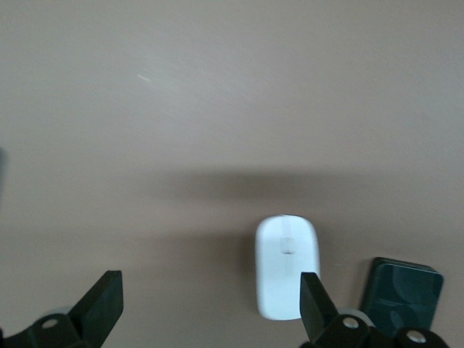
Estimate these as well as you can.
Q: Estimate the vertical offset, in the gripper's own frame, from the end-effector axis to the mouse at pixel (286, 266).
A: It's 56 millimetres down.
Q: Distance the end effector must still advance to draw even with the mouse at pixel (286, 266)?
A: Around 144 millimetres to go.
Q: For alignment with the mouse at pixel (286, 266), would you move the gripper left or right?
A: Looks like right.
